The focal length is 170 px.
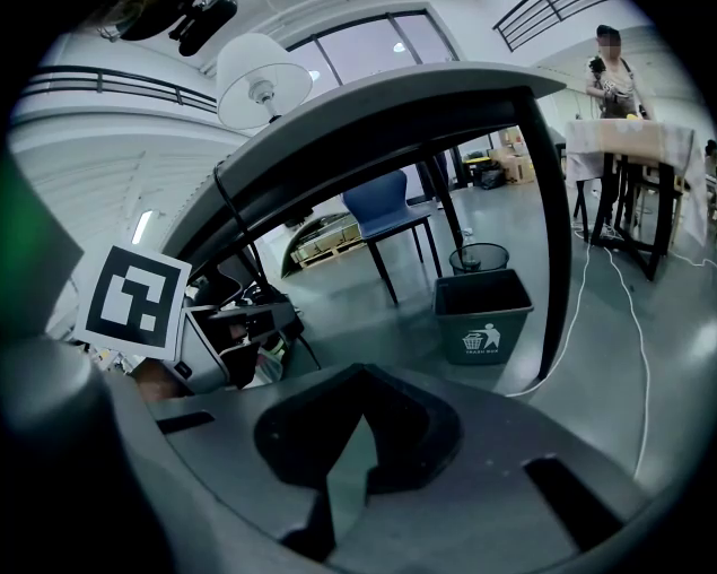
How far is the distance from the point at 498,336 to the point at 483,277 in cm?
19.1

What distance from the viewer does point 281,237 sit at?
10.088 feet

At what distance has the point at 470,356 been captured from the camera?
491 millimetres

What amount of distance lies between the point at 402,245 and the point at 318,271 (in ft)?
3.440

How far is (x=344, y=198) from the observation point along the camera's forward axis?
1022 millimetres

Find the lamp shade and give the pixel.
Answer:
(262,76)

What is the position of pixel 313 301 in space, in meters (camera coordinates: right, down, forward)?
(-0.404, 0.127, 1.503)

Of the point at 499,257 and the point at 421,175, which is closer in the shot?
the point at 499,257

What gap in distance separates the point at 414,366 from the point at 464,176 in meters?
3.879

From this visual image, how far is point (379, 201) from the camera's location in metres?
1.044

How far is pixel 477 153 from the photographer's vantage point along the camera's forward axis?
8.264ft

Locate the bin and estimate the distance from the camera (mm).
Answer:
[484,318], 370 mm

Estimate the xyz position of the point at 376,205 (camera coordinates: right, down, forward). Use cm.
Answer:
(11.8, -54.1, 105.6)

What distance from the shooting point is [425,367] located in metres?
0.617

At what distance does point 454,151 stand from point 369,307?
3654 millimetres

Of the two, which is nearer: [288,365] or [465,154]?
[288,365]

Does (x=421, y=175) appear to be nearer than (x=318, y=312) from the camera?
No

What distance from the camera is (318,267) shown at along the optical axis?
222.2 cm

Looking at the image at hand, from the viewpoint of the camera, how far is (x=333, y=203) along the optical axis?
2.967 meters
